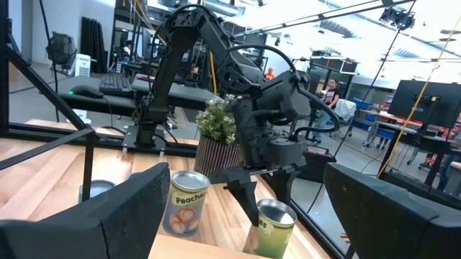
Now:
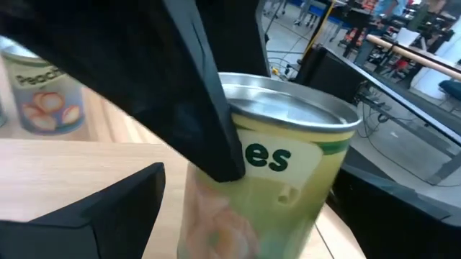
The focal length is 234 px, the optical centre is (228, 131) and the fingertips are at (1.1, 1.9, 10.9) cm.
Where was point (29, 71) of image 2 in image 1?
[184, 195]
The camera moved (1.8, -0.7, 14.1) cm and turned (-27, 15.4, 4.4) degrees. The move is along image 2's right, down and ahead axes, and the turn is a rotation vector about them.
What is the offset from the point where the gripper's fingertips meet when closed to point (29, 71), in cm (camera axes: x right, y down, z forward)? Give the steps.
Same point in image 1: (184, 195)
Lens distortion: small
Without the rotation = (184, 195) rotated by (27, -15.4, -4.4) degrees = (115, 89)
Parallax in x = 115 - 29 = 86 px
Pixels from centre = 115 - 228 = -113 px
Depth = (focal length × move right - pixels from centre × move ahead) / parallax = (234 × 1.8 - (-113) × 14.1) / 86 = (421.2 - (-1593.3)) / 86 = 2014.5 / 86 = 23.4 cm
Right of the camera ≈ -20.2 cm
Down from the camera ≈ -6.1 cm
From the fingertips = (right, down, depth) - fingertips = (-20.2, -6.1, 23.4) - (1.1, 1.9, 10.9) = (-21.3, -8.0, 12.5) cm
Would the fingertips close on that exact spot? no
